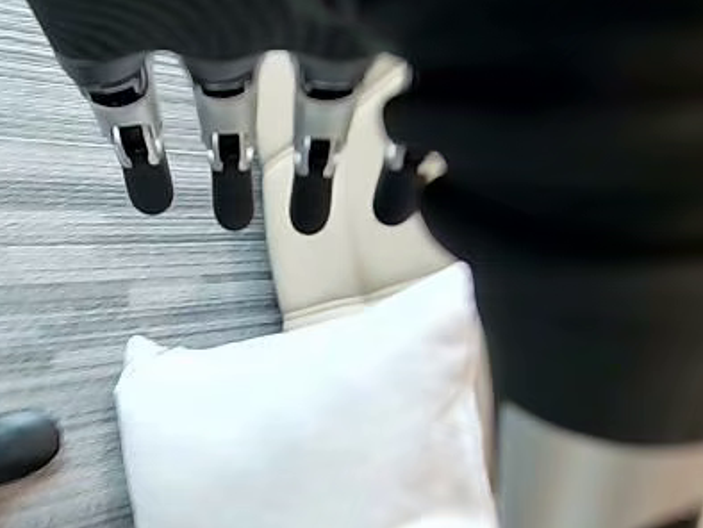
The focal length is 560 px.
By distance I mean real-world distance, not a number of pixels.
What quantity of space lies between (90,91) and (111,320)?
1.755ft

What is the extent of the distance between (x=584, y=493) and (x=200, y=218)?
663mm

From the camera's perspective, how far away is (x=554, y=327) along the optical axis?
0.064m

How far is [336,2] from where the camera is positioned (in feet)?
0.242

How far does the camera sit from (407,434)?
0.406 metres

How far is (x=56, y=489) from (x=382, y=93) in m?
0.528

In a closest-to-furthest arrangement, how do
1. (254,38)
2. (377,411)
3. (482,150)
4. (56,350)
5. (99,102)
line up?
(482,150) → (254,38) → (99,102) → (377,411) → (56,350)

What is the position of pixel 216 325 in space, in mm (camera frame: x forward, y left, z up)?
(675, 167, -77)

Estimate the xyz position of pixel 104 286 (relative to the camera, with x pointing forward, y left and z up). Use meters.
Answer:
(0.613, 0.278, -0.025)

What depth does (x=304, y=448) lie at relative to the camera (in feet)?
1.438

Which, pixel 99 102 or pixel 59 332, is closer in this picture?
pixel 99 102

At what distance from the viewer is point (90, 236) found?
618mm

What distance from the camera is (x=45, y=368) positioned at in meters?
0.561

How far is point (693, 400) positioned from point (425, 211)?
0.121ft

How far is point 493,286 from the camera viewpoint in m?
0.068

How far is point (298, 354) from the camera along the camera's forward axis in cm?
46.9

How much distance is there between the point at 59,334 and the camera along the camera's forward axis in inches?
22.69

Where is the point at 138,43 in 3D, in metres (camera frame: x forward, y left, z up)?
(0.096, 0.036, 0.037)

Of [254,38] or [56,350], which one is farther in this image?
[56,350]

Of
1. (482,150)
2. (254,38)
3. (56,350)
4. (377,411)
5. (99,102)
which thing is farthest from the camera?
(56,350)

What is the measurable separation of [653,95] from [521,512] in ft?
0.180

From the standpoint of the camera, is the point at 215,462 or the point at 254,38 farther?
the point at 215,462

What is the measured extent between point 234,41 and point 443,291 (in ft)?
1.146
